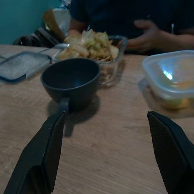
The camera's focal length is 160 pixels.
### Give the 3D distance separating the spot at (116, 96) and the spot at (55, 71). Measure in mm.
120 mm.

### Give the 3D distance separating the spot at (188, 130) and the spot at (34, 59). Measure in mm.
398 mm.

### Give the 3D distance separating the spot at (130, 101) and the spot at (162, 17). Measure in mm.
361 mm.

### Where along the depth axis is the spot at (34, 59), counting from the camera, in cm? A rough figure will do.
44 cm.

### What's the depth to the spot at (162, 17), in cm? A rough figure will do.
50 cm.

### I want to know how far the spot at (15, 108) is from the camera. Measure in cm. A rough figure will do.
30 cm.

